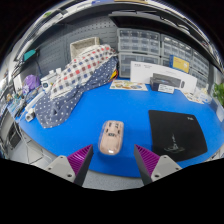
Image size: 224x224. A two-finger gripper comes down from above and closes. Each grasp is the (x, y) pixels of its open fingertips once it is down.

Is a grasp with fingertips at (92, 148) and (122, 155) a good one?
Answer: No

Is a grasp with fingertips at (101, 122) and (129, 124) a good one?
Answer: No

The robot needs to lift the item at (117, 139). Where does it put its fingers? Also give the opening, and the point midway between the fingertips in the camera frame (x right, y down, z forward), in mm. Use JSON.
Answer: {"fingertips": [[96, 137], [127, 137]], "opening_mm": 83, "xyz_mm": [-1, 70, 231]}

